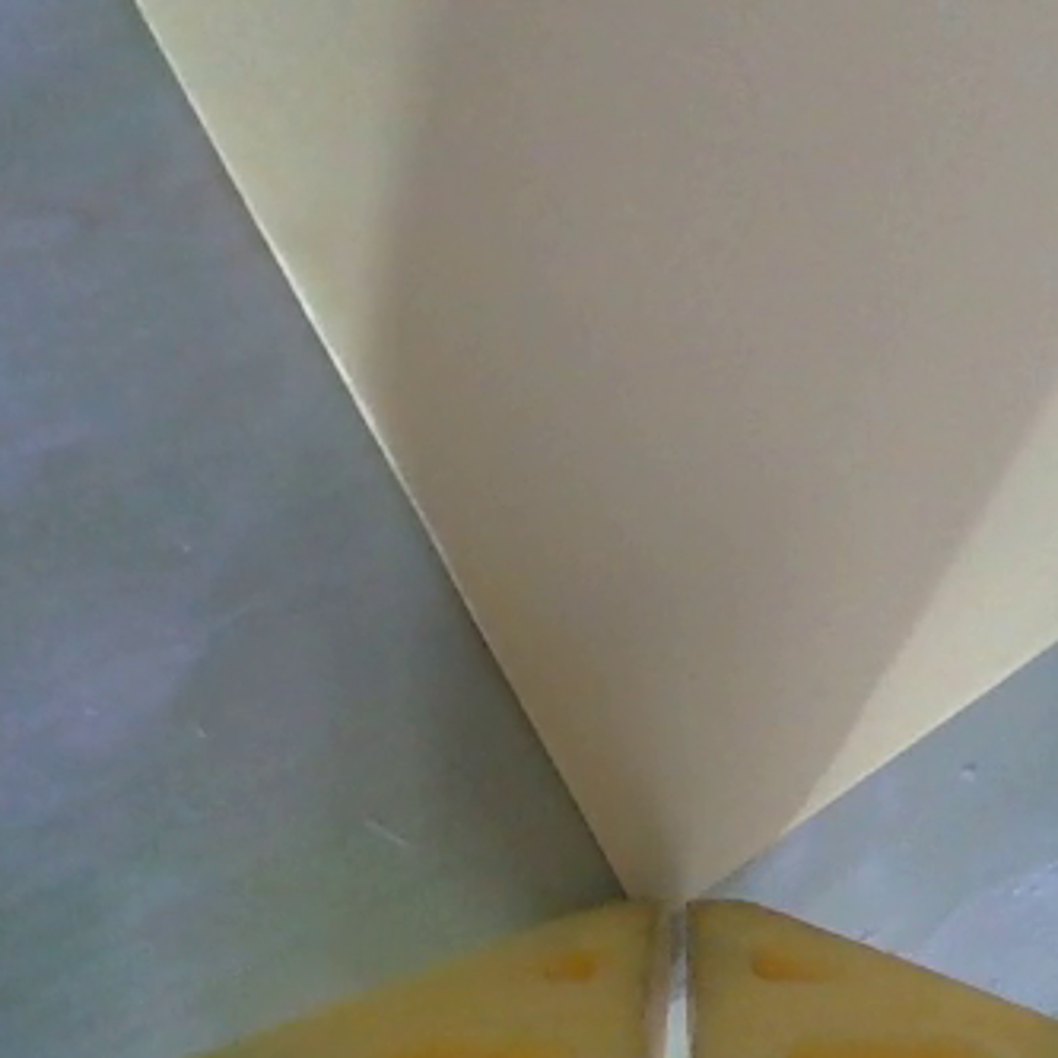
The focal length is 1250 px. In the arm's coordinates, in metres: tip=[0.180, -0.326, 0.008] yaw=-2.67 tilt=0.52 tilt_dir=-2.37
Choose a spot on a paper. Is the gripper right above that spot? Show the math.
Paper: pixel (837, 179)
Where the gripper would land: (672, 885)
Error right in the image ≈ 0.009 m
Error up in the image ≈ 0.053 m
Image right, in the arm's axes = (cos(yaw), sin(yaw)) = (cos(-2.67), sin(-2.67)) = (-0.891, -0.454)
Image up, in the arm's axes = (-sin(yaw), cos(yaw)) = (0.454, -0.891)
Move = error right * image right + error up * image up = 0.009 * (-0.891, -0.454) + 0.053 * (0.454, -0.891) = (0.016, -0.051) m
New position = tip + move = (0.180, -0.326) + (0.016, -0.051) = (0.196, -0.377) m
Distance to move = sqrt(0.016^2 + (-0.051)^2) = 0.053 m
Lined up (within 0.02 m)? 0.053 >= 0.02, so no
